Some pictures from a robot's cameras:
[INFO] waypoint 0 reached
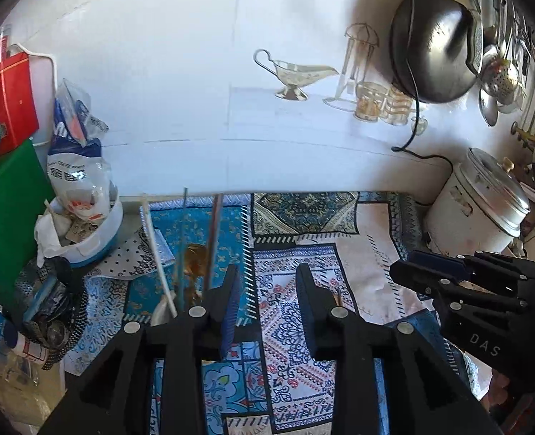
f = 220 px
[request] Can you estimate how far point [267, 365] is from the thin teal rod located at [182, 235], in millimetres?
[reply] 287 mm.
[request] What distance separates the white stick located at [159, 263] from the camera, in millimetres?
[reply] 231 mm.
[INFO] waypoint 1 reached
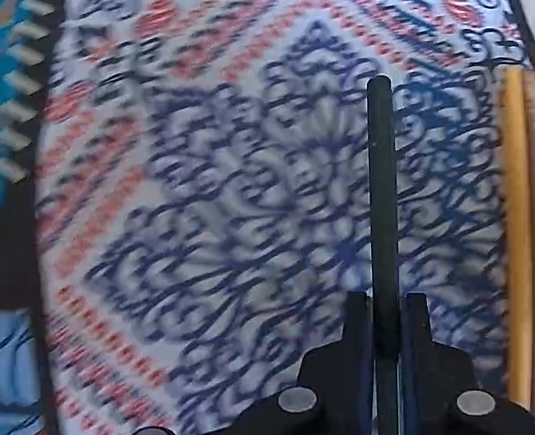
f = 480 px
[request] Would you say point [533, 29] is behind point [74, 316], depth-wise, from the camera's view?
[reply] Yes.
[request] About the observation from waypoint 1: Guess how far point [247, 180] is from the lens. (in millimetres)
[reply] 136 mm.
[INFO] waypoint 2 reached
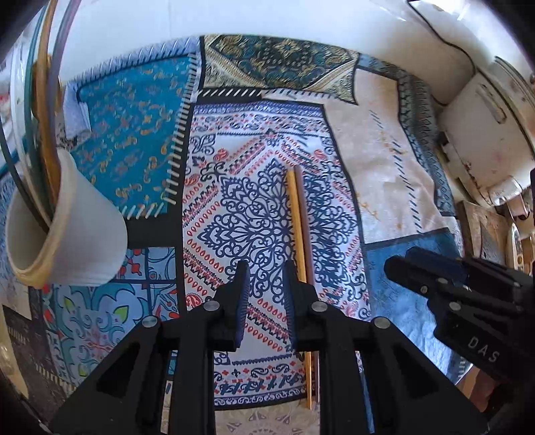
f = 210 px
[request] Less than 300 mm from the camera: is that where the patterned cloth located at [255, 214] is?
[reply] Yes.
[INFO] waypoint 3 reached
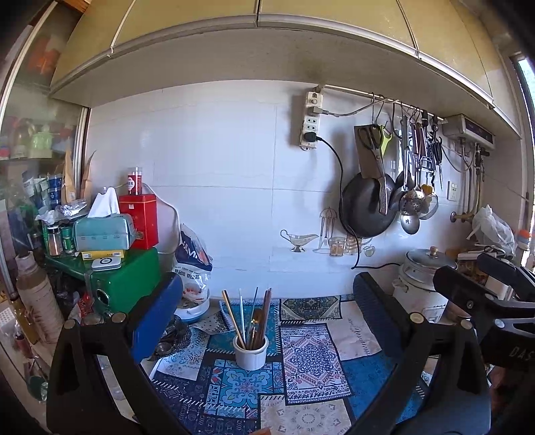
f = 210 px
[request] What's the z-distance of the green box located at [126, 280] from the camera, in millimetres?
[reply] 469 mm.
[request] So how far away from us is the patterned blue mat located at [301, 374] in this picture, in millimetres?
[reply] 431 mm.
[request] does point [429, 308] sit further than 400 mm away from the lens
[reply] Yes.
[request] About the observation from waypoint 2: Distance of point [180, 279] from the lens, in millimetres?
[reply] 152 mm.
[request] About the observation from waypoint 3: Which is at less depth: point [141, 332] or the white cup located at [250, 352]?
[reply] Point [141, 332].
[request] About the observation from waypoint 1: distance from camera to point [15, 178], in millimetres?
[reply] 135 mm.
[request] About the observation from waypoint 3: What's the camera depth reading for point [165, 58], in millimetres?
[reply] 401 mm.
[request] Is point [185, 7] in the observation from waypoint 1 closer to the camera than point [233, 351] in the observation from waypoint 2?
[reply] No.
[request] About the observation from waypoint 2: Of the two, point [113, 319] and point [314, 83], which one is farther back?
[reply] Point [314, 83].
